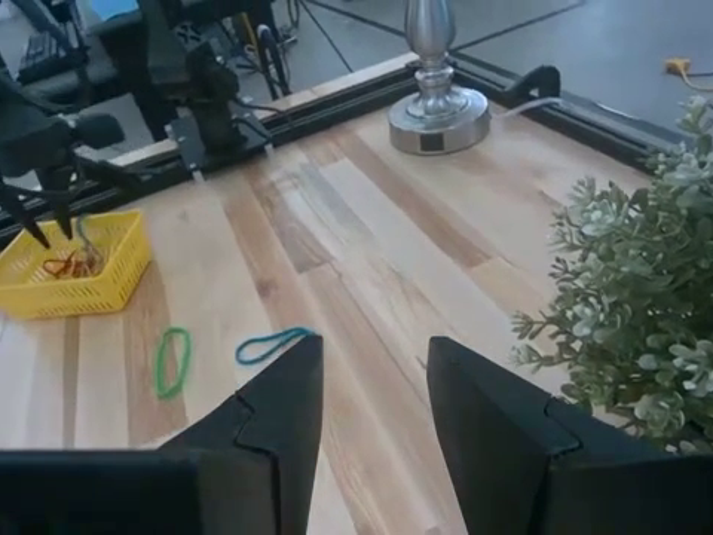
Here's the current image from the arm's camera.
farther from camera: the surface at (666, 387) than the surface at (20, 245)?
a) Yes b) No
Answer:
b)
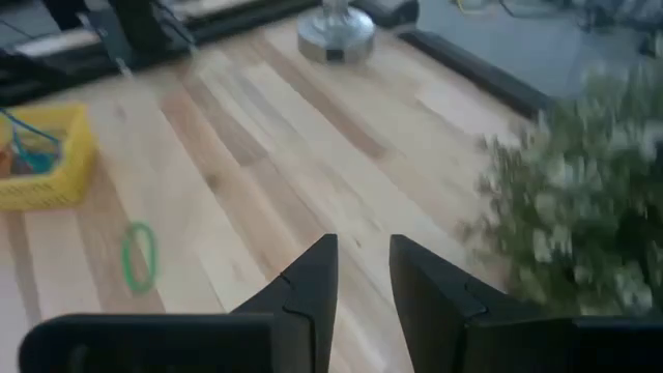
farther from camera: the surface at (92, 135) than the surface at (618, 178)?
a) Yes b) No
Answer:
a)
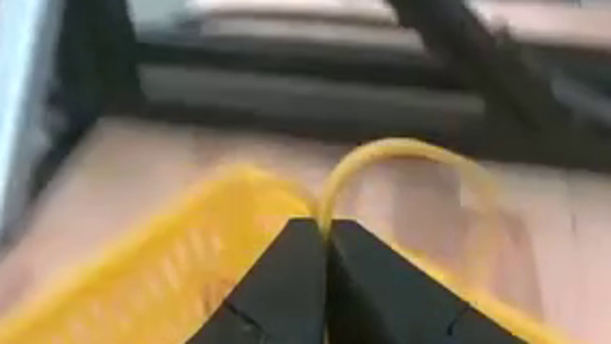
farther from camera: the surface at (506, 168) than the surface at (244, 175)?
a) No b) Yes
Answer:
b)
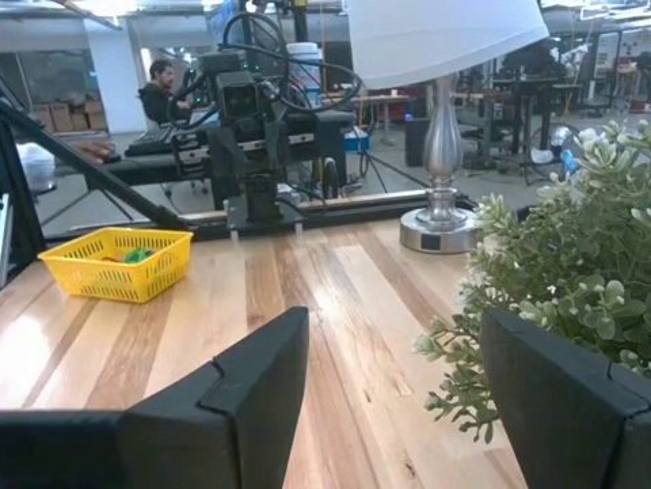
farther from camera: the surface at (479, 103) than the surface at (205, 310)?
a) Yes b) No
Answer:
a)
